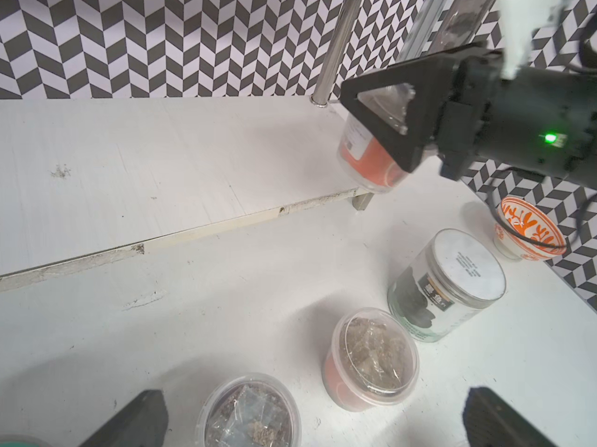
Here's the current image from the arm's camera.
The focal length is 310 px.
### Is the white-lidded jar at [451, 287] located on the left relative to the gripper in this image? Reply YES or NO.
NO.

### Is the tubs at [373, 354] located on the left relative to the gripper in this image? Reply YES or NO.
NO.

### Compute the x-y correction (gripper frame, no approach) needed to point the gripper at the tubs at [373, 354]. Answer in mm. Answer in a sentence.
Aligning the claw with the tubs at [373, 354] in the gripper's frame takes 62mm to the right and 131mm down.

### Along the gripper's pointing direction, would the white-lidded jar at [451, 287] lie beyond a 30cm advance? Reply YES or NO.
NO.

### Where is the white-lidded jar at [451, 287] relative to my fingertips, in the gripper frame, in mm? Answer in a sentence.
In the gripper's own frame, the offset from the fingertips to the white-lidded jar at [451, 287] is 146mm to the right, 105mm down and 182mm forward.

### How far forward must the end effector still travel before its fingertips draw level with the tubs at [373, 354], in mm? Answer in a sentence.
Measured along the approach axis, the fingertips are short of the tubs at [373, 354] by 129mm.

